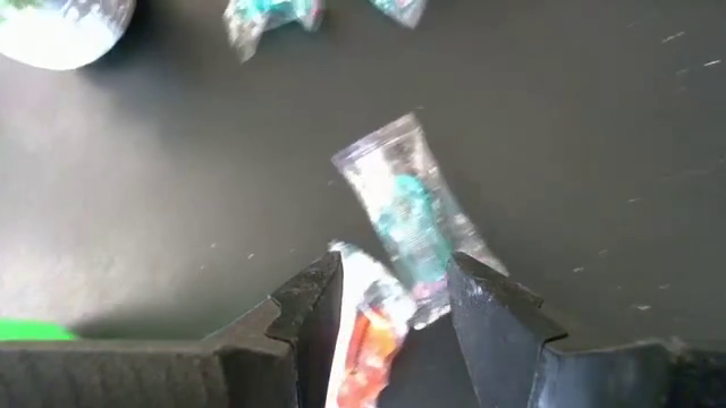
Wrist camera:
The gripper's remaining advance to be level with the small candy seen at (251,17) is 12.1 centimetres.
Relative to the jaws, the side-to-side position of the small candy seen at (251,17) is 7.2 centimetres to the left.
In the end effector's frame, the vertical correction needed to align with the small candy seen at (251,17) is 8.4 centimetres up.
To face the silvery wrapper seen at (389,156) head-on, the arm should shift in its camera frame up.
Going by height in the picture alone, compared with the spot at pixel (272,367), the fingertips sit higher.
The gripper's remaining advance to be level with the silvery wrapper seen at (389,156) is 6.2 centimetres.
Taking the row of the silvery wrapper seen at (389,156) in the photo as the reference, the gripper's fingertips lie below it.
